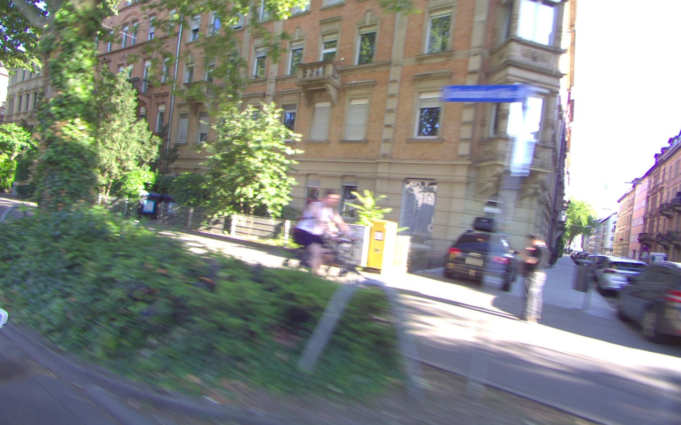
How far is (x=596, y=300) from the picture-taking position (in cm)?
1052

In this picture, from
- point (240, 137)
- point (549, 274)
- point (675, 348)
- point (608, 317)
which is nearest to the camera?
point (675, 348)

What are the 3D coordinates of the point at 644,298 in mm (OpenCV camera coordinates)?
(5913, 1609, 6856)

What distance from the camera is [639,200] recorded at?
64.8 metres

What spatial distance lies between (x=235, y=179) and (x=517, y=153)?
500 inches

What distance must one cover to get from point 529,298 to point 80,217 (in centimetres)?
759

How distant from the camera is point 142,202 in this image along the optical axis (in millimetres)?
18133

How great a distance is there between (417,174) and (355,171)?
3.23 m

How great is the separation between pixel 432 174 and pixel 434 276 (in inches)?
246

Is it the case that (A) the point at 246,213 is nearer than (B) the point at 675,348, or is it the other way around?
(B) the point at 675,348

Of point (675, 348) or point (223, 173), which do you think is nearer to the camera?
point (675, 348)

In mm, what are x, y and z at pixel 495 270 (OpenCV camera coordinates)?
(1383, 496, 3151)

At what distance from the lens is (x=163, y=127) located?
26.5 metres

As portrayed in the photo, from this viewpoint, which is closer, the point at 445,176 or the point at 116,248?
the point at 116,248

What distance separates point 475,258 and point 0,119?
60398 mm

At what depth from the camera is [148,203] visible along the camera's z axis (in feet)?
60.7

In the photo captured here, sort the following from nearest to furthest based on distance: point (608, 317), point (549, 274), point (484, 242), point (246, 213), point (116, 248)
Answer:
point (116, 248), point (608, 317), point (484, 242), point (246, 213), point (549, 274)

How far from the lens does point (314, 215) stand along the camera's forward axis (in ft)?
17.8

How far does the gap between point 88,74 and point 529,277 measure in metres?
8.84

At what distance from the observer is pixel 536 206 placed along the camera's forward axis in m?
17.3

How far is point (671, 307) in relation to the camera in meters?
5.74

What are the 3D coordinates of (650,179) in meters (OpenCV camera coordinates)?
(50.84, -5.21, 58.43)

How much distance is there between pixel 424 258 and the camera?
12597 millimetres
